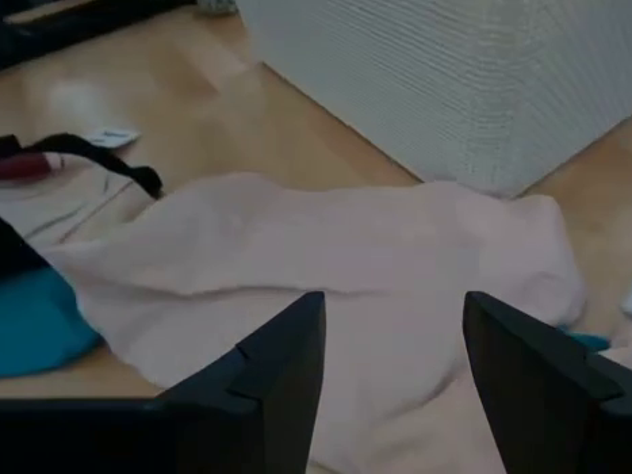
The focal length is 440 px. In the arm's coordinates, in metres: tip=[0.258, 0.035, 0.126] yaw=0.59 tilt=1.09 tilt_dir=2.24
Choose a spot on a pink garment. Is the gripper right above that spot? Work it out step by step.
Pink garment: pixel (242, 243)
Going straight down, the gripper lands at: (415, 452)
Offset right in the image ≈ -0.099 m
Offset up in the image ≈ 0.124 m
Image right, in the arm's axes = (cos(yaw), sin(yaw)) = (cos(0.59), sin(0.59)) = (0.831, 0.556)
Image up, in the arm's axes = (-sin(yaw), cos(yaw)) = (-0.556, 0.831)
Move = offset right · image right + offset up · image up = -0.099 · (0.831, 0.556) + 0.124 · (-0.556, 0.831) = (-0.151, 0.048) m
Target = tip + move = (0.258, 0.035) + (-0.151, 0.048) = (0.107, 0.083) m
Length of the move = √((-0.151)² + 0.048²) = 0.158 m
Lined up (within 0.02 m)? 0.158 ≥ 0.02, so no
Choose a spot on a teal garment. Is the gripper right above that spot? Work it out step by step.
Teal garment: pixel (7, 331)
Going straight down, the gripper lands at: (415, 452)
Offset right in the image ≈ -0.253 m
Offset up in the image ≈ 0.078 m
Image right, in the arm's axes = (cos(yaw), sin(yaw)) = (cos(0.59), sin(0.59)) = (0.831, 0.556)
Image up, in the arm's axes = (-sin(yaw), cos(yaw)) = (-0.556, 0.831)
Move = offset right · image right + offset up · image up = -0.253 · (0.831, 0.556) + 0.078 · (-0.556, 0.831) = (-0.254, -0.076) m
Target = tip + move = (0.258, 0.035) + (-0.254, -0.076) = (0.004, -0.041) m
Length of the move = √((-0.254)² + (-0.076)²) = 0.265 m
Lined up (within 0.02 m)? 0.265 ≥ 0.02, so no
